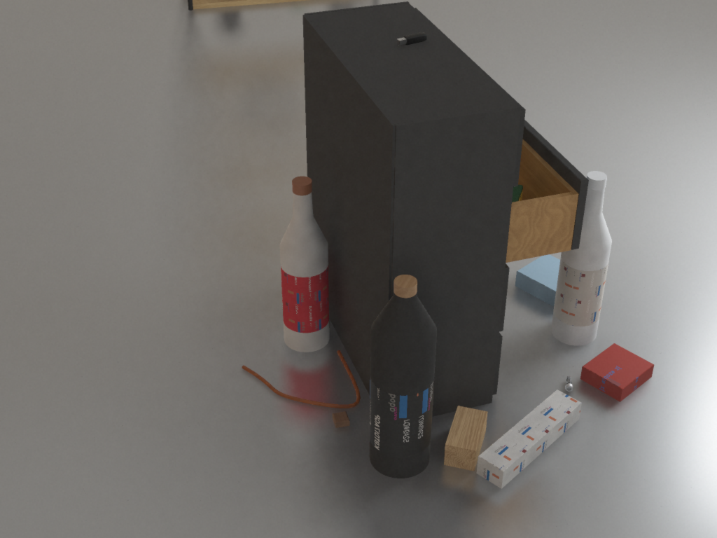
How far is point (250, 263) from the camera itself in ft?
6.35

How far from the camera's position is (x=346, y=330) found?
1.70m

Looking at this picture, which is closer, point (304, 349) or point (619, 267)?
point (304, 349)

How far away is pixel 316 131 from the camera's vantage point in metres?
1.65

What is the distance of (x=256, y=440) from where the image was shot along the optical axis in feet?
5.08

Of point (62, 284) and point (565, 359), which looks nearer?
point (565, 359)

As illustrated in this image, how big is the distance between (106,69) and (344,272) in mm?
1301

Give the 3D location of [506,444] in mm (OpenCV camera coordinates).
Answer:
(212, 251, 1493)

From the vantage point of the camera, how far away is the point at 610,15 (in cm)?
299.5

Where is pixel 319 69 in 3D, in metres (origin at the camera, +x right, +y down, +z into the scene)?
(-0.058, -0.299, 1.571)

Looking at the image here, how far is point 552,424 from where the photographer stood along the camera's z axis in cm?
152.8

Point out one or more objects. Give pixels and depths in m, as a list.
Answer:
- box (528, 438): 1.503 m

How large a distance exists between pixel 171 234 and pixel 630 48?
56.47 inches

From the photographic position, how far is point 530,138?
1.57 m

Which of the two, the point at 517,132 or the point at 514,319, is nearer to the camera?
the point at 517,132

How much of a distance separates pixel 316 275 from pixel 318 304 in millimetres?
56

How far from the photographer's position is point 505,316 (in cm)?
180.4

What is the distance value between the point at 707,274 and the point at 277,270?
2.581 ft
